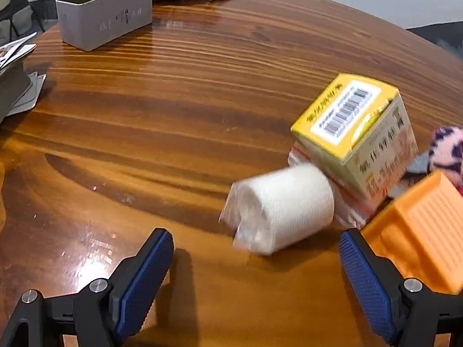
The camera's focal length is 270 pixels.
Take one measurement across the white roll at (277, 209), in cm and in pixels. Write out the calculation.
Actual span ≈ 3.6 cm
Opposite edges: (262, 174), (293, 243)
Span in the image = √((293 - 262)² + (243 - 174)²) = 76 px
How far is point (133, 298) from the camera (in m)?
0.070
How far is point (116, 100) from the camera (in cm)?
18.9
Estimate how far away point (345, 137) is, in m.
0.109
